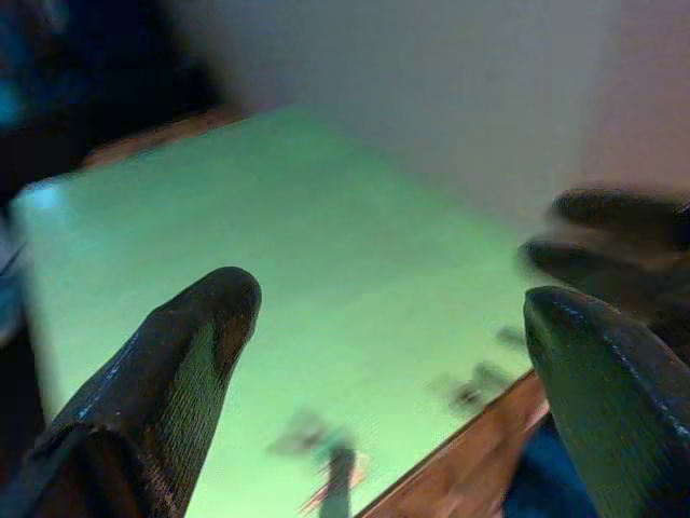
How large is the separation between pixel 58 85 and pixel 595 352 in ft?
3.666

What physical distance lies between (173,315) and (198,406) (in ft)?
0.053

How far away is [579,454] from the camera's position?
78mm

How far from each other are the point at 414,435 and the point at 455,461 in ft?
0.195

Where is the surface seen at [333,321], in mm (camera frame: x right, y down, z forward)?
(-15, 58, 407)

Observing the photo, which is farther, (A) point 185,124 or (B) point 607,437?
(A) point 185,124

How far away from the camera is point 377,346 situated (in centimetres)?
38.5

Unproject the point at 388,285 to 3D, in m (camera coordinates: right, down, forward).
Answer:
(0.039, 0.026, 0.437)

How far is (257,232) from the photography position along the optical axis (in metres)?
0.505

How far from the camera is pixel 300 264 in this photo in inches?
18.26

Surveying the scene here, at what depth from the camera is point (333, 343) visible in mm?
389

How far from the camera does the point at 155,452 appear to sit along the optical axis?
2.42 inches

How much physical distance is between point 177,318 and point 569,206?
0.601ft

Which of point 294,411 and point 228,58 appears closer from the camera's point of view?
point 294,411

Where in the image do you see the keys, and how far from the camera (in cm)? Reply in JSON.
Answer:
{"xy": [474, 386], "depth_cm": 35.4}

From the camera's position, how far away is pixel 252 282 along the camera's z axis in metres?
0.103

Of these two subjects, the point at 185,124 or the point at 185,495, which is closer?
the point at 185,495

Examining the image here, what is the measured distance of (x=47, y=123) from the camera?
2.730ft
